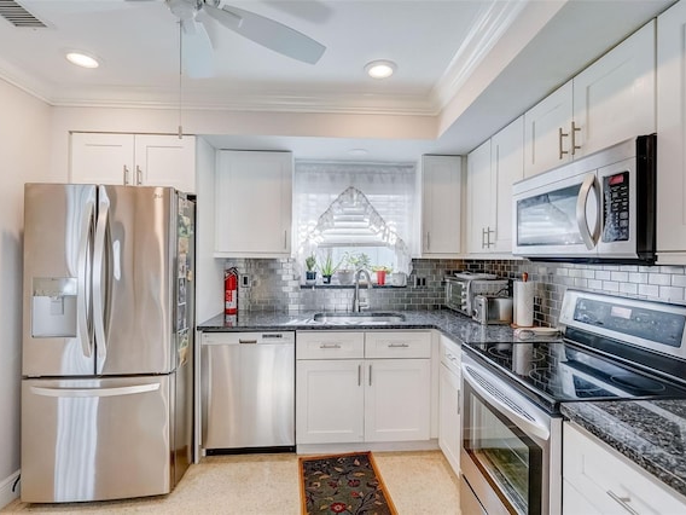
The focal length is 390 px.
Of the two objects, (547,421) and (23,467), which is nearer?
(547,421)

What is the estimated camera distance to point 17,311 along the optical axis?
2.33 meters

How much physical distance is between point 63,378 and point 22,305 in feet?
1.73

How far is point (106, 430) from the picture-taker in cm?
222

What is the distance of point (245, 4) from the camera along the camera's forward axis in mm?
1711

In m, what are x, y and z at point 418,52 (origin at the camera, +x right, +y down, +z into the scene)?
(0.40, -1.09, 2.05)

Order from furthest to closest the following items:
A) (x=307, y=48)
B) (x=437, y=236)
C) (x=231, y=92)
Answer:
(x=437, y=236) > (x=231, y=92) > (x=307, y=48)

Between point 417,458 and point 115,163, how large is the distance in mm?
2877

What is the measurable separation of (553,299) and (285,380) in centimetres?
182

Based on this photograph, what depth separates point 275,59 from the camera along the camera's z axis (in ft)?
7.08

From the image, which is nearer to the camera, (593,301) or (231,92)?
(593,301)

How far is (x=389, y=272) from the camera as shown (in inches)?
137

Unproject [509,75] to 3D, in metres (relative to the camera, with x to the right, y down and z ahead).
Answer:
(0.76, -0.83, 1.75)

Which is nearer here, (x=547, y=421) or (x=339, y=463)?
(x=547, y=421)

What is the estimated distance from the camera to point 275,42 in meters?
1.59

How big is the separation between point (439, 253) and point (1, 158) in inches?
114

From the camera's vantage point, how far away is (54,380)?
222cm

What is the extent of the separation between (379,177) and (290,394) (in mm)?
1946

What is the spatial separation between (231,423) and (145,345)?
2.81ft

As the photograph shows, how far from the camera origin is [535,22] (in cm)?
144

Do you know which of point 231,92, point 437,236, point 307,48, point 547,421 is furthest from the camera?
point 437,236

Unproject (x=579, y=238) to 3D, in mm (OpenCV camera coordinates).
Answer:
(954, -75, 1535)

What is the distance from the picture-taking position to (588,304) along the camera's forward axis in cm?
186
